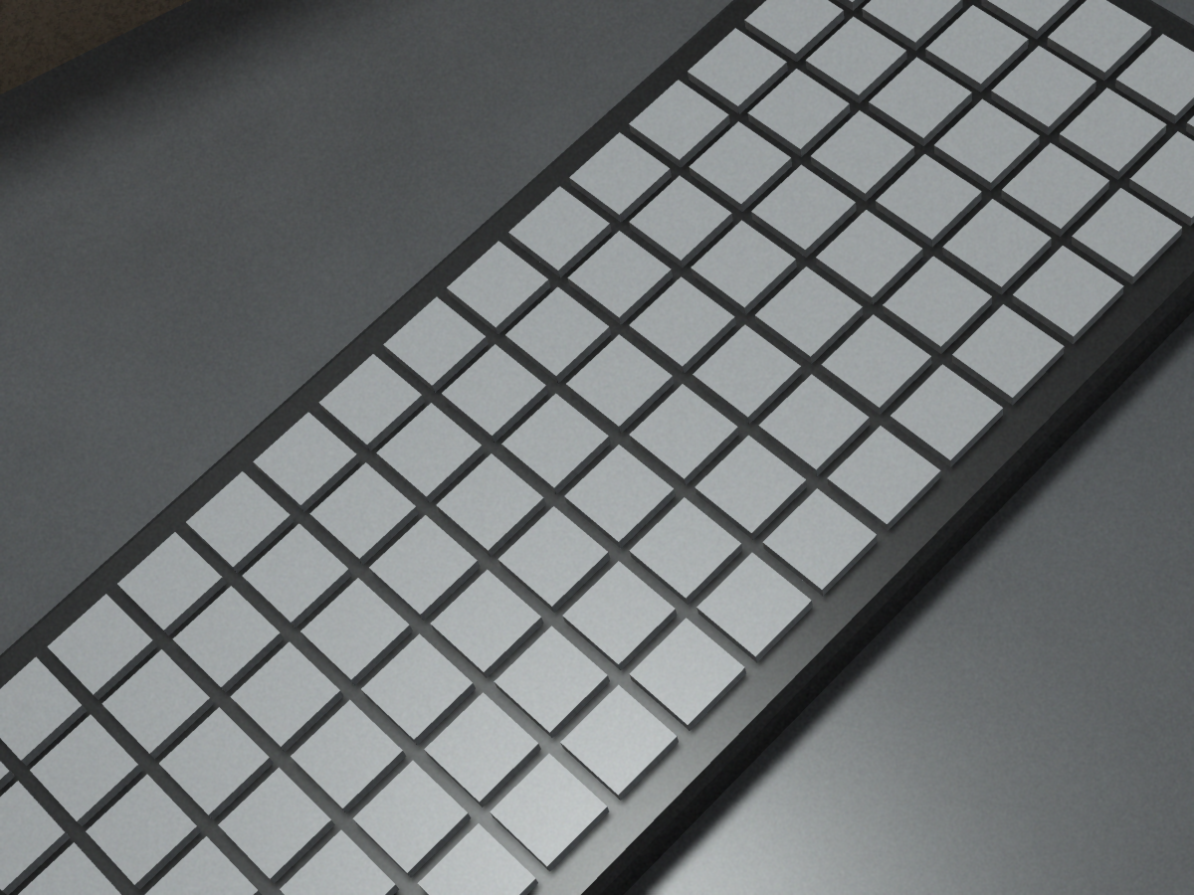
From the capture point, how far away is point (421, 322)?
471 mm

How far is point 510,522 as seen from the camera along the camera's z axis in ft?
1.455

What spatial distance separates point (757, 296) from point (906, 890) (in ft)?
0.423

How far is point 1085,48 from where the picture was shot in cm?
47.9

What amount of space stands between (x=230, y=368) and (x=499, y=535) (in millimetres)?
89

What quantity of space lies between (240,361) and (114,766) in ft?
0.347

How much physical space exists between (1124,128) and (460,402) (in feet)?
0.507

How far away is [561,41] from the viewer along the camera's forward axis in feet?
1.725

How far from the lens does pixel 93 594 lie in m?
0.454

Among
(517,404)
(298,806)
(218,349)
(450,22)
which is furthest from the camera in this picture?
(450,22)

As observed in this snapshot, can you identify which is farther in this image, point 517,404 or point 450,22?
point 450,22

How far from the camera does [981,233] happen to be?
460 millimetres

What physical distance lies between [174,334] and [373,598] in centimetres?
9.8

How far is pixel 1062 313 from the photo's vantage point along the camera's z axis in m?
0.447

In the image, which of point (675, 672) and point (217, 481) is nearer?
point (675, 672)

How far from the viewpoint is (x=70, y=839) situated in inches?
16.84

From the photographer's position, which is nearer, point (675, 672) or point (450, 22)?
point (675, 672)

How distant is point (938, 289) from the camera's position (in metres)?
0.455

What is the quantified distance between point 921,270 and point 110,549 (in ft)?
0.609

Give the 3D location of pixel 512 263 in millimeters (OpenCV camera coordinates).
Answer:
(-18, -40, 475)

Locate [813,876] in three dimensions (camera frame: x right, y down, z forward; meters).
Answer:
(0.041, 0.082, 0.415)

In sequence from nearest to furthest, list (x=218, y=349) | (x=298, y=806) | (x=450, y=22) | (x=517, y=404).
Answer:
(x=298, y=806), (x=517, y=404), (x=218, y=349), (x=450, y=22)

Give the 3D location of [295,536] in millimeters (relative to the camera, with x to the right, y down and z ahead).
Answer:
(-63, 18, 450)
